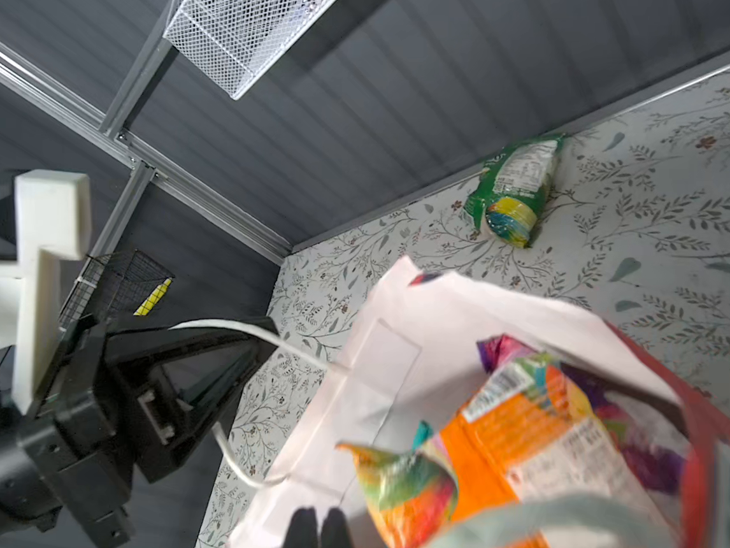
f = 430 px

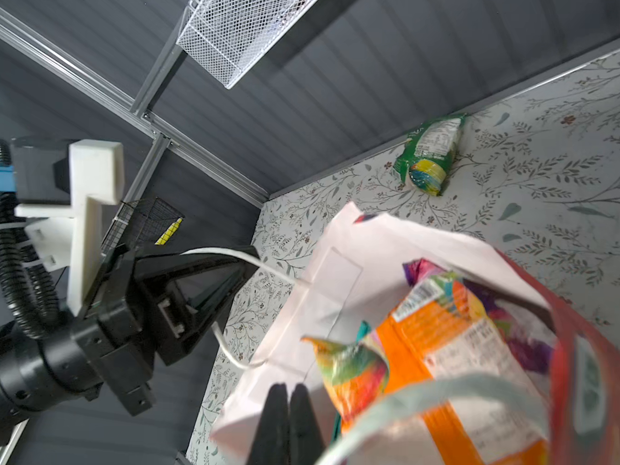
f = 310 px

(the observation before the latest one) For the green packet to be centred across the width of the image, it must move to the left.
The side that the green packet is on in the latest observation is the right.
